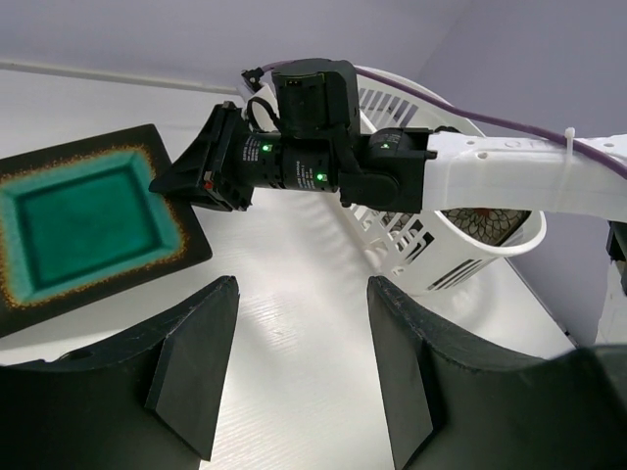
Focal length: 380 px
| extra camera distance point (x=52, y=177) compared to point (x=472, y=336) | 320 millimetres |
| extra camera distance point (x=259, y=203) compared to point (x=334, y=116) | 255 millimetres |
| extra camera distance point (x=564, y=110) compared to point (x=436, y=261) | 214 millimetres |
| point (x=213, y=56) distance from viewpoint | 684 millimetres |
